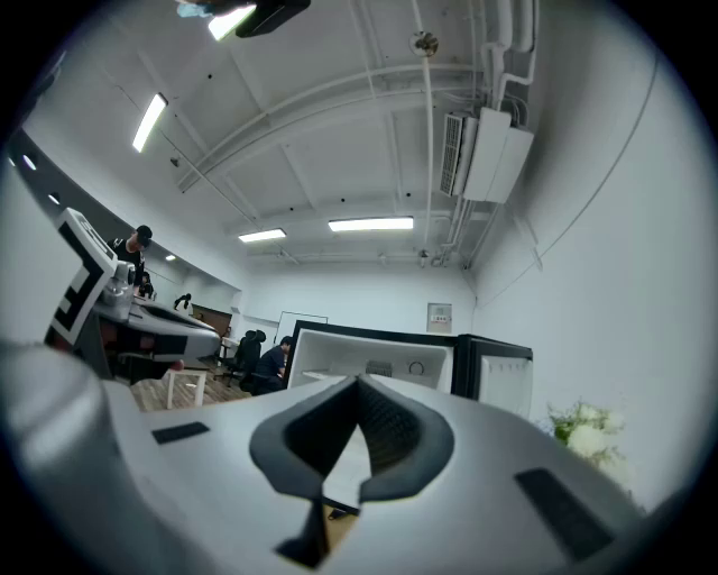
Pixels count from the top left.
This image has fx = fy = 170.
Question: Range to the fridge located at (x=381, y=358)?
Answer: 0.53 m

Question: Looking at this photo, what's the depth of the spot at (x=366, y=178)?
Answer: 2.23 m

Question: Distance, the fridge located at (x=381, y=358) to the spot at (x=484, y=282)?
Answer: 2.91 m

Question: What's the depth of the spot at (x=467, y=247) in this frame?
Answer: 2.85 m

Question: the spot at (x=277, y=323) further from lens than the spot at (x=344, y=154)
Yes or no?
Answer: yes

